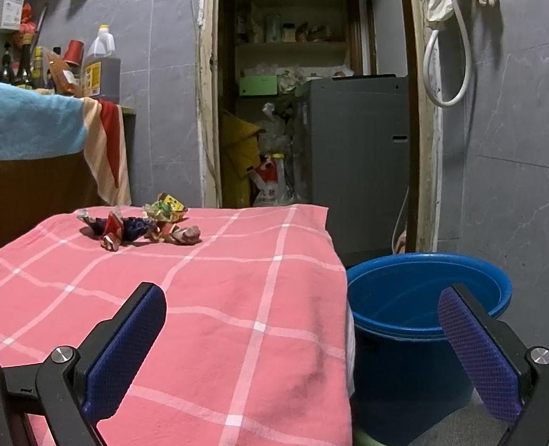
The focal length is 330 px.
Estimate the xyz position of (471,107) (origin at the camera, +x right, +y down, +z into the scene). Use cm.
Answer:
(62.3, -35.6, 85.5)

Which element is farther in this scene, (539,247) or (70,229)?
(539,247)

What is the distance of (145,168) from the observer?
3.155 ft

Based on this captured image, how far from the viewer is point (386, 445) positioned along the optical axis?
0.433m

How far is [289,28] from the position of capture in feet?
6.527

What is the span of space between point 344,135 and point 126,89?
86.4 cm

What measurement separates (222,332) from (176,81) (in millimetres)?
858

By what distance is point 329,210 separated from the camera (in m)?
1.375

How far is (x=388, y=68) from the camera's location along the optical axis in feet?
5.321

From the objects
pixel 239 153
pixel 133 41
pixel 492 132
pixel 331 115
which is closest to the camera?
pixel 492 132

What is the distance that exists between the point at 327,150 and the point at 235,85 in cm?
106.1

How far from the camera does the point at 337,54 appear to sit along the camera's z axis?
79.90 inches

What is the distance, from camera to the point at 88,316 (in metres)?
0.260

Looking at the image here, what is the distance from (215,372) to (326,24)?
2337mm

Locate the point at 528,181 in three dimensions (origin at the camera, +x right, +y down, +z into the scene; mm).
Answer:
(633, -89, 635)

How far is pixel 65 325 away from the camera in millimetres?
243

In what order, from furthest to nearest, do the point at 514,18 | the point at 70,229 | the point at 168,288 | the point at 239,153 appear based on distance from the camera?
the point at 239,153 → the point at 514,18 → the point at 70,229 → the point at 168,288

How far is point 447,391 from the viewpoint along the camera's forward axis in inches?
14.22

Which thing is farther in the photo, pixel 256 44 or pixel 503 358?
pixel 256 44

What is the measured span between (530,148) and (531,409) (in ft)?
2.736

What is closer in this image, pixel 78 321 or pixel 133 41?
pixel 78 321

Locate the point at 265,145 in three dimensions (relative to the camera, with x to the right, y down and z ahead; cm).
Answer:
(-5.5, -47.2, 197.8)

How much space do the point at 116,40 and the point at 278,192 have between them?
1.258m
